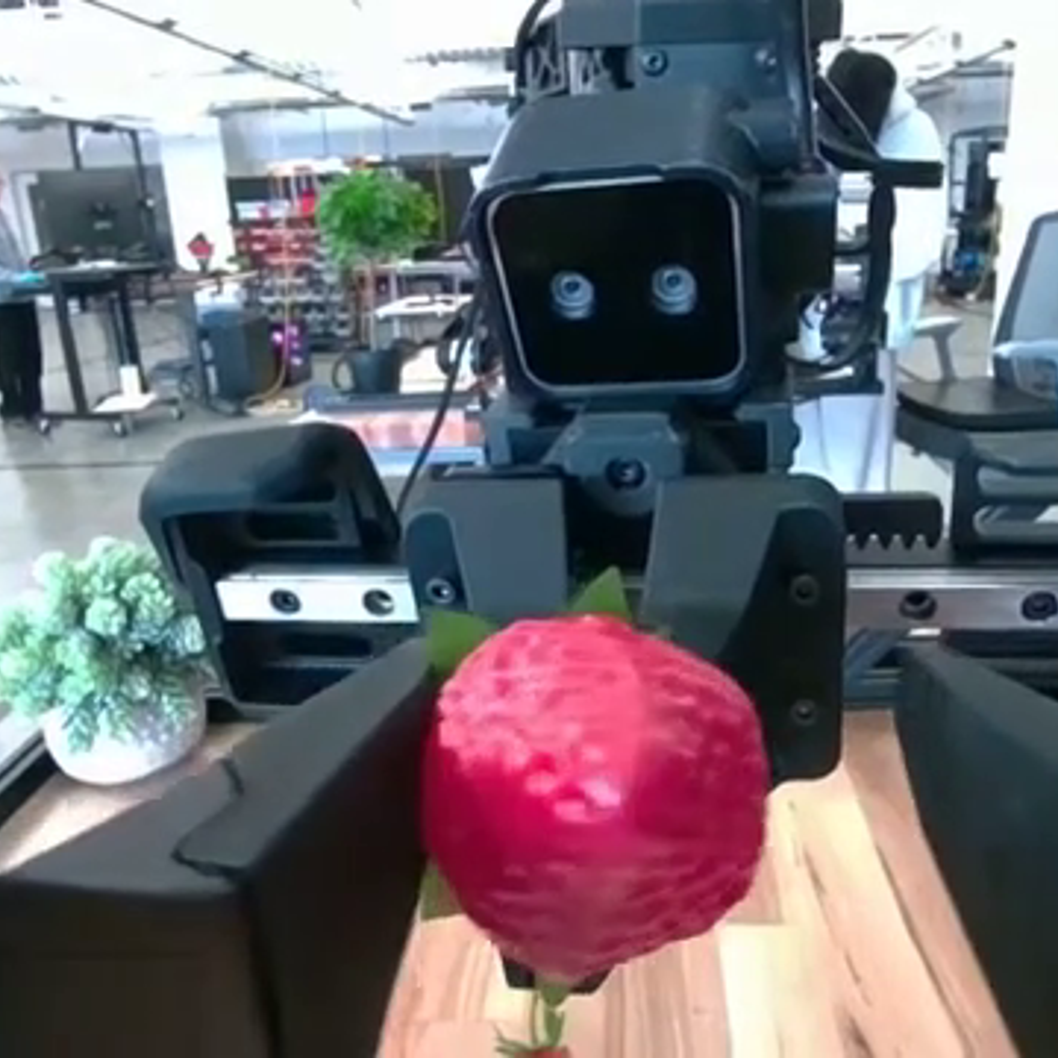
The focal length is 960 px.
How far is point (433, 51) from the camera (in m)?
4.856
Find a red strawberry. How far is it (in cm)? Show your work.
Pixel: (595, 768)
Opposite edges: (596, 618), (596, 971)
Apparent span = 971 - 618 = 353 px
Physical span ≈ 3.6 cm
Distance from the camera = focal length · physical span / apparent span = 960 · 3.6 / 353 = 9.8 cm
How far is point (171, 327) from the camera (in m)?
5.549
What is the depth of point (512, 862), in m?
0.090
